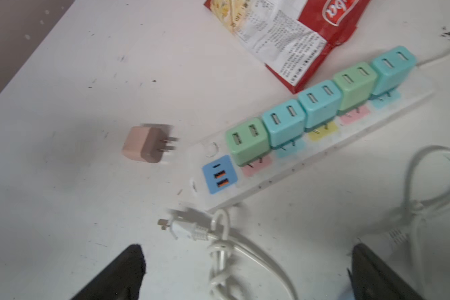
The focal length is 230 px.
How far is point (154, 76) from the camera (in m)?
0.392
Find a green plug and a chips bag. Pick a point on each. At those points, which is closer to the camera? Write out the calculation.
Green plug: pixel (246, 138), depth ≈ 22.0 cm
Chips bag: pixel (289, 4), depth ≈ 33.2 cm
Comparison: 22.0 < 33.2
Answer: green plug
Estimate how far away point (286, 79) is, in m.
0.327
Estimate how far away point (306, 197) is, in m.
0.257
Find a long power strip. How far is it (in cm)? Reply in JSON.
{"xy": [224, 190], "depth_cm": 24.8}
